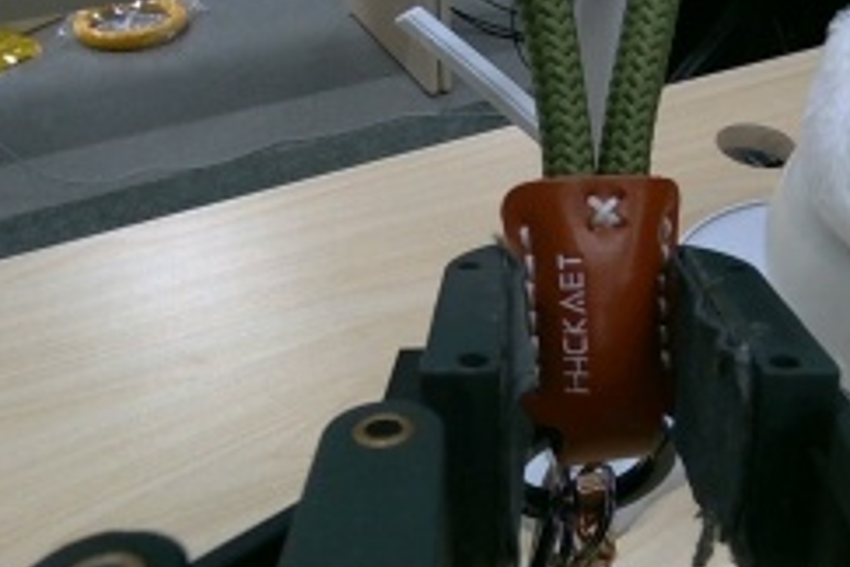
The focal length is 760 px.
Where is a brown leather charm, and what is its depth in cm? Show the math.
Position in the image: (589, 225)
Edge pixels: (591, 176), (591, 460)
Apparent span = 460 - 176 = 284 px
Physical span ≈ 3.7 cm
Distance = focal length × physical span / apparent span = 760 × 3.7 / 284 = 9.9 cm
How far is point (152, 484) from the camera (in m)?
0.267
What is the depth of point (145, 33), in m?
1.851
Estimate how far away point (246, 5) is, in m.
2.119
